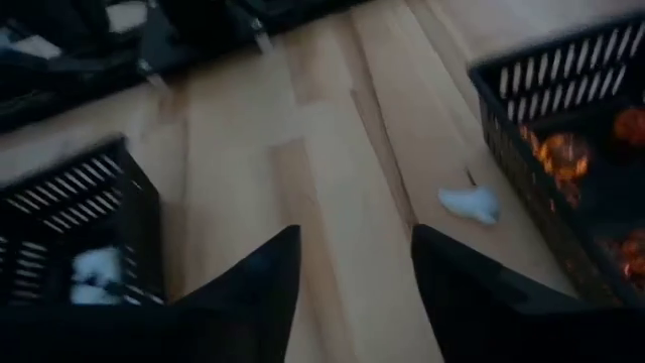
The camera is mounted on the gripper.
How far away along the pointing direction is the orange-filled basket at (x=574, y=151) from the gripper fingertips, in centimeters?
Roughly 8.2 cm

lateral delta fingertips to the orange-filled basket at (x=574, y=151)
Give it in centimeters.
Right 13.1 cm

